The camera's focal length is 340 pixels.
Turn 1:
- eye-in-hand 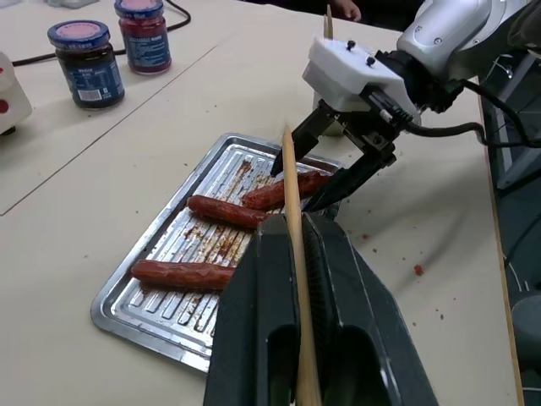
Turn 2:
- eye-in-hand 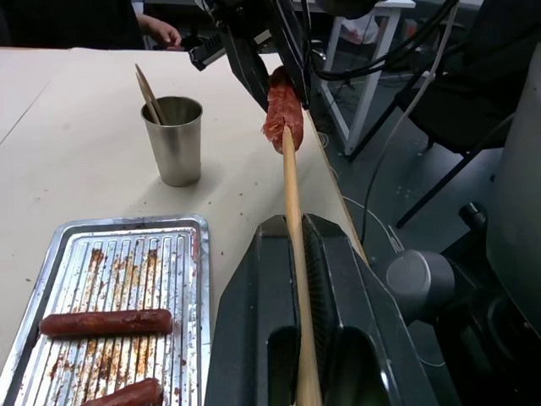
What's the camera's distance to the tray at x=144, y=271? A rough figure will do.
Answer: 11 inches
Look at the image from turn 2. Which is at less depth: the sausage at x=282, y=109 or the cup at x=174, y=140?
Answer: the sausage
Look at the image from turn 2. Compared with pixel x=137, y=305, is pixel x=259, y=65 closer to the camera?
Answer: yes
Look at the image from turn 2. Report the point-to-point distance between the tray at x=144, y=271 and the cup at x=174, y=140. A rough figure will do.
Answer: 5 inches
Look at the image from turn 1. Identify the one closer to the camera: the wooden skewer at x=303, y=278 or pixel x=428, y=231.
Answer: the wooden skewer at x=303, y=278
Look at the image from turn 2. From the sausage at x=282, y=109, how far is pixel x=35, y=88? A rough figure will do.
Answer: 20 inches
